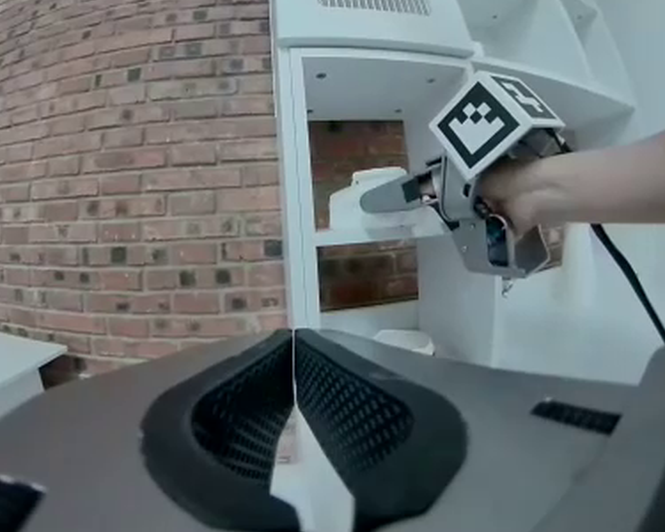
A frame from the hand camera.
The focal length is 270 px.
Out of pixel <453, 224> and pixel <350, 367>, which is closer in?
pixel <350, 367>
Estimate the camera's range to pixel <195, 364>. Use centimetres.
8.2 centimeters
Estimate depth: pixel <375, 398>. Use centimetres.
7.6 centimeters
